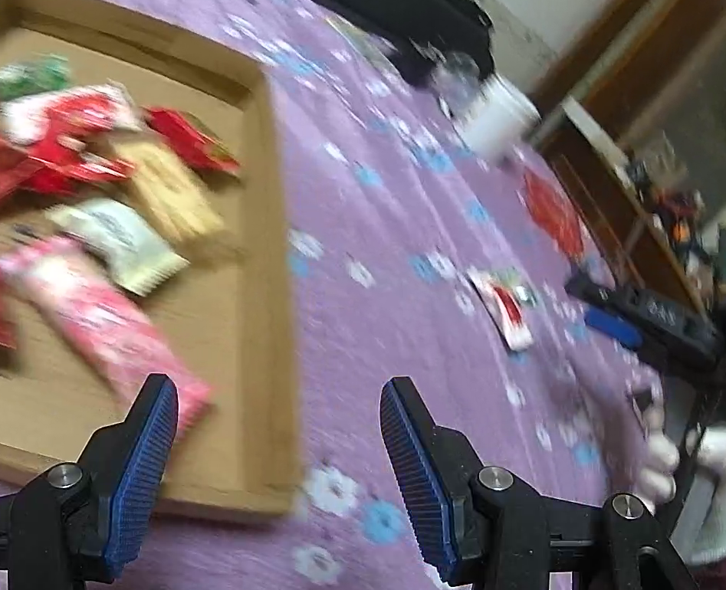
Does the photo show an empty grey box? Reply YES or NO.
NO

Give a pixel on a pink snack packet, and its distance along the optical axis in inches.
<111, 322>, 5.6 inches

